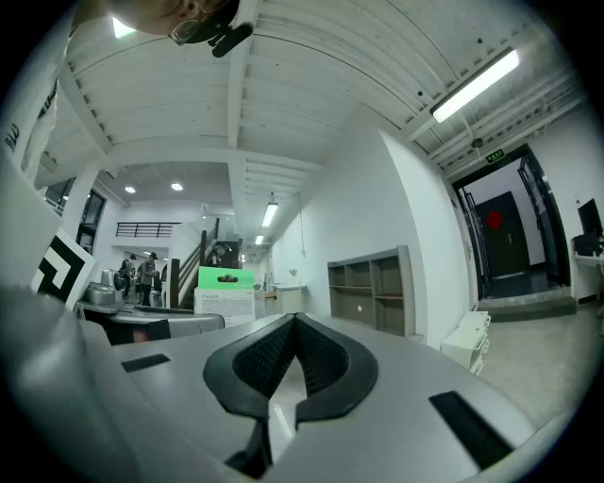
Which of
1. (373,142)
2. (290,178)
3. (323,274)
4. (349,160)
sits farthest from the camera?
(290,178)

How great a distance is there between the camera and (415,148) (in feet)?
4.44

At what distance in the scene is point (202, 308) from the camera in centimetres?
12.6

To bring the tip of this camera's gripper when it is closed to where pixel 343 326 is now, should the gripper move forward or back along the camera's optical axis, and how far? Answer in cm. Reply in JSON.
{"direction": "back", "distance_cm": 2.3}

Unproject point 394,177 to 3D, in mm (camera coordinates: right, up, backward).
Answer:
(708, 488, -905)

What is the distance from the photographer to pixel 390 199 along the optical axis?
946 mm

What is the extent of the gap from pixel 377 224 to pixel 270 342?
119.4 centimetres

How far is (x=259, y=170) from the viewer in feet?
6.91

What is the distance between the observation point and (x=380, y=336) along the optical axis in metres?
0.07

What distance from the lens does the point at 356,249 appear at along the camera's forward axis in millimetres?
1289

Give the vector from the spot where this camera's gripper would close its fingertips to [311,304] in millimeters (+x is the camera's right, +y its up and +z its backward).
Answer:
(185, -892, -1950)

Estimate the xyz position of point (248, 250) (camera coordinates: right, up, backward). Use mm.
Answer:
(-1597, -254, -4248)

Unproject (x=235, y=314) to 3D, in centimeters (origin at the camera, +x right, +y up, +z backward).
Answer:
(-7.5, -8.4, -14.6)

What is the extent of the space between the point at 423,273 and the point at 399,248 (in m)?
0.22

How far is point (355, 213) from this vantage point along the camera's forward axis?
130.8 centimetres

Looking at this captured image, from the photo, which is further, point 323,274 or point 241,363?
point 323,274

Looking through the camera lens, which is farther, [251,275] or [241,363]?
[251,275]

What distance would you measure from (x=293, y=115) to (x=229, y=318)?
187.9 cm

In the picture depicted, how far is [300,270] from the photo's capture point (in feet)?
8.26

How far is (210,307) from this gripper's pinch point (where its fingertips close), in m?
0.10

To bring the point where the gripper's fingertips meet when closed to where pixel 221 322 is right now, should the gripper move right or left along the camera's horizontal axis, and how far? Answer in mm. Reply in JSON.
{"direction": "left", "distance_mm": 79}

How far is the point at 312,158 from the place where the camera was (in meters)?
1.84

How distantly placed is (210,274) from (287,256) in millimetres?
3099

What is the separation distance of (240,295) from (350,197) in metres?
1.44

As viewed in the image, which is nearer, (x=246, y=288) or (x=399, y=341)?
(x=399, y=341)

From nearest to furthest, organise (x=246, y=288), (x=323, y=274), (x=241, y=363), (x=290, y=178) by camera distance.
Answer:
(x=241, y=363), (x=246, y=288), (x=323, y=274), (x=290, y=178)

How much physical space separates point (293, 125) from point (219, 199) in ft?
7.36
